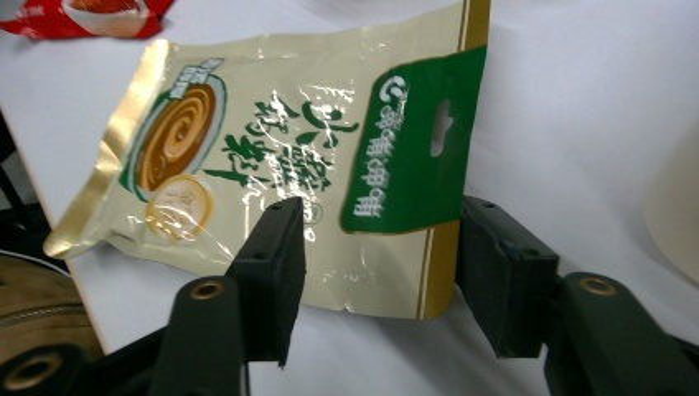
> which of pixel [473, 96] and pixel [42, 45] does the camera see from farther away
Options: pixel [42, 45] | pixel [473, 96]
pixel [42, 45]
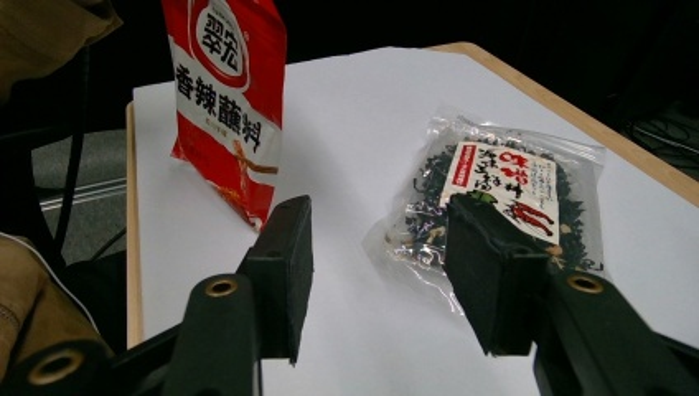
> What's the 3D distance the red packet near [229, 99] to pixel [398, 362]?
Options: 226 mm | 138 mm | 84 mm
226 mm
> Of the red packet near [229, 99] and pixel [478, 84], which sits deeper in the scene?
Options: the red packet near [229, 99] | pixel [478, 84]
pixel [478, 84]
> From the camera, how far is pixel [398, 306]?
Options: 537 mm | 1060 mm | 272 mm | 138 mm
272 mm
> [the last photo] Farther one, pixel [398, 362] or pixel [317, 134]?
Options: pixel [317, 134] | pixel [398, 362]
pixel [317, 134]
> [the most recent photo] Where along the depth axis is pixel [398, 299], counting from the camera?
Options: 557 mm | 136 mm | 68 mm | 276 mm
276 mm
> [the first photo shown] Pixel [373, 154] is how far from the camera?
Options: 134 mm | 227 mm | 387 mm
134 mm
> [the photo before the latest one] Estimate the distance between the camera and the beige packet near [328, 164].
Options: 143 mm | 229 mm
143 mm
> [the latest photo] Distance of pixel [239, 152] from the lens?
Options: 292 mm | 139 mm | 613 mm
292 mm
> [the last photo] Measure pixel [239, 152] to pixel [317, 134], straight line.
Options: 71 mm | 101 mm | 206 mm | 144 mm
144 mm
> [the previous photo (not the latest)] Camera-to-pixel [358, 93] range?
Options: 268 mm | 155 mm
155 mm
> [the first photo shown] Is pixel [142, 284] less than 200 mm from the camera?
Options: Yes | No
Yes
